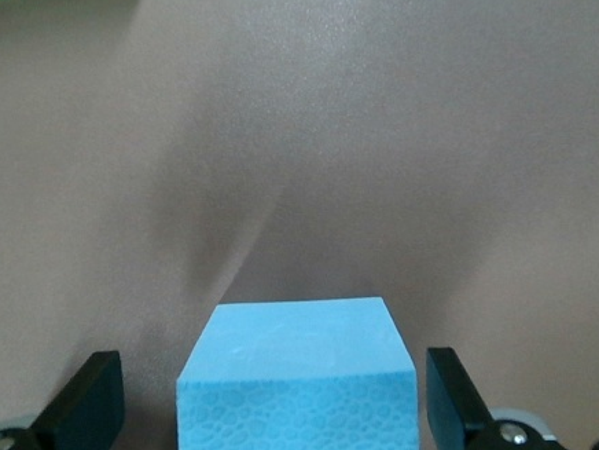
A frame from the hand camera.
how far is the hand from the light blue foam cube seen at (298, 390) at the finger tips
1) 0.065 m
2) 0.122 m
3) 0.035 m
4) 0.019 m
3)
